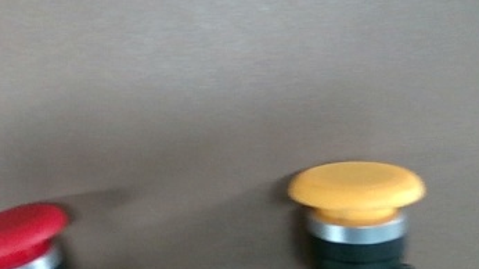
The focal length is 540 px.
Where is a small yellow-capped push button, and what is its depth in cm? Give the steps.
Position in the image: (346, 192)
Opposite edges: (290, 193), (424, 193)
Size in pixels = 424 − 290 = 134 px
True size ≈ 3.9 cm
Distance from the camera = focal length × true size / size in pixels = 540 × 3.9 / 134 = 15.7 cm
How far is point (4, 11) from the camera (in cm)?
18.6
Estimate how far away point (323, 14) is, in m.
0.182
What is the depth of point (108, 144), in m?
0.189
